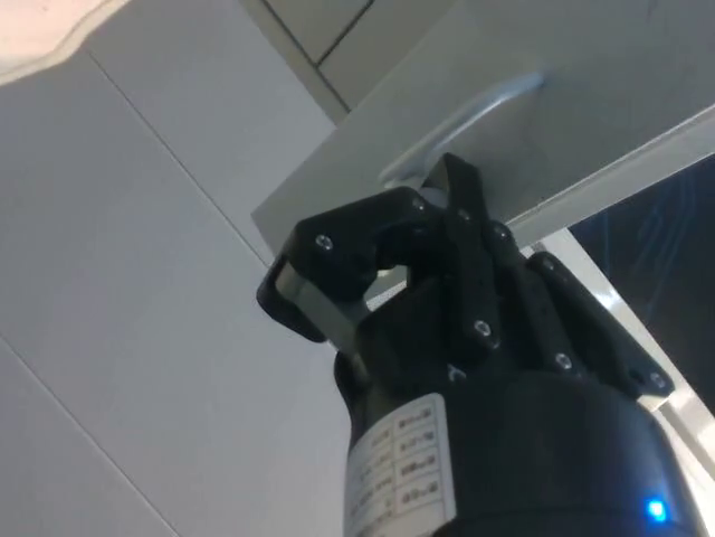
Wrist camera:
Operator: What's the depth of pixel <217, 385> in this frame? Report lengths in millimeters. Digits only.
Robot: 1173
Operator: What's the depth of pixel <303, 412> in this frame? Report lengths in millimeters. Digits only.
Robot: 1200
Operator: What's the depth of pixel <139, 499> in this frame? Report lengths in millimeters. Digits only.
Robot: 1151
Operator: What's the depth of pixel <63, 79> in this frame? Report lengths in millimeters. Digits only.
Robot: 1128
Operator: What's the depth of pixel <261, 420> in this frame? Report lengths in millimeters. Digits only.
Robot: 1186
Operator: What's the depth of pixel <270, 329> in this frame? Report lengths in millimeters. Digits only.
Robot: 1191
